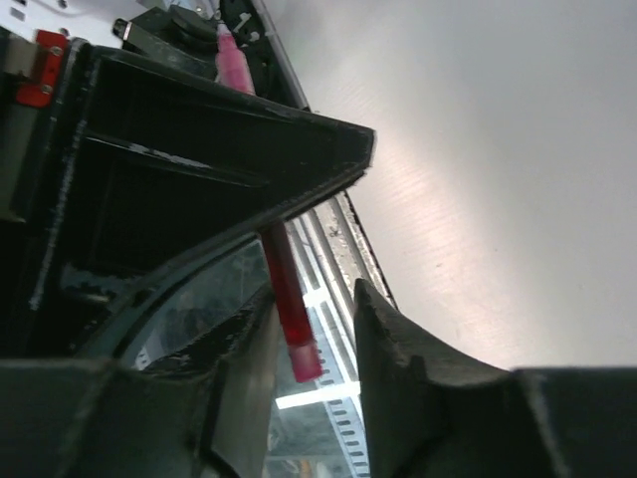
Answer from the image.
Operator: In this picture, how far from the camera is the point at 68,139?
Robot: Approx. 9.7 cm.
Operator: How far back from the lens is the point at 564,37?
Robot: Approx. 25.5 cm.
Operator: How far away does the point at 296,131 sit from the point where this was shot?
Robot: Approx. 11.7 cm.
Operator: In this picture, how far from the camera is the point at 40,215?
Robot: Approx. 9.4 cm.
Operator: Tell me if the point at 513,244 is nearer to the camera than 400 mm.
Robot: Yes.
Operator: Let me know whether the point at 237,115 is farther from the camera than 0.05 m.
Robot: Yes.
